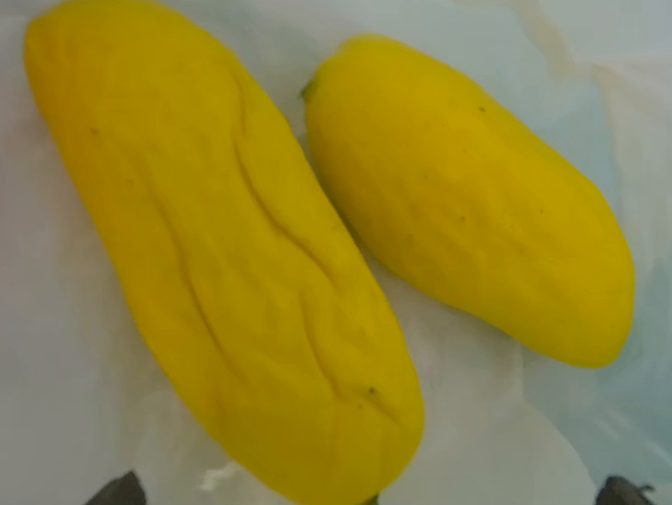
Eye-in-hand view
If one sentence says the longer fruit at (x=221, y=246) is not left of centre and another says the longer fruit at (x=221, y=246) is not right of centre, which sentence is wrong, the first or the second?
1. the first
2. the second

1.

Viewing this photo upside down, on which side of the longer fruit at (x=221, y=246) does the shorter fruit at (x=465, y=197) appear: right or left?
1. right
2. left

2.

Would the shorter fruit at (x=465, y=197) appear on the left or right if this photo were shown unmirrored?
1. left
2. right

2.

